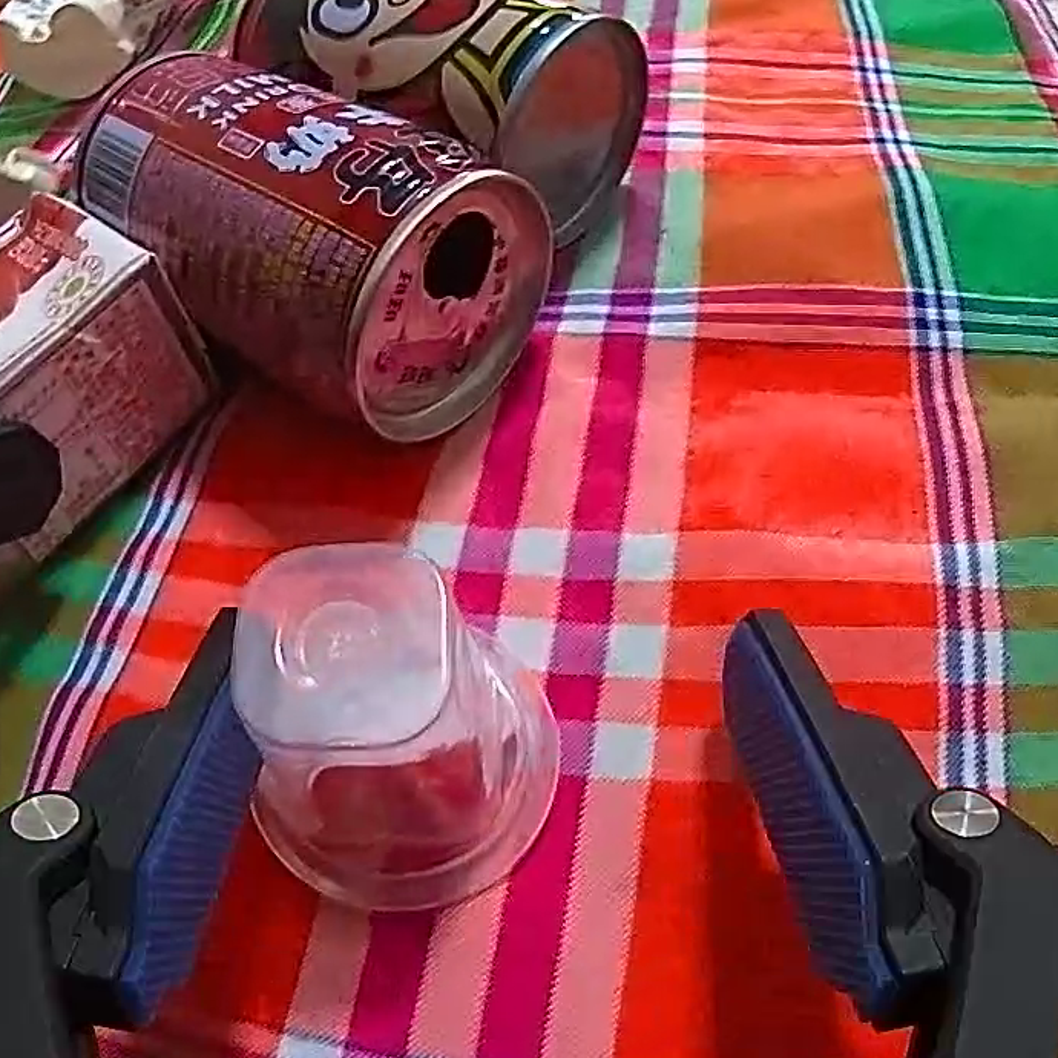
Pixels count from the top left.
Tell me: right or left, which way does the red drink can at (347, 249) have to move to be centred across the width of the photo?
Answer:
right
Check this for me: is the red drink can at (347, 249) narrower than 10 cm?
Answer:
yep
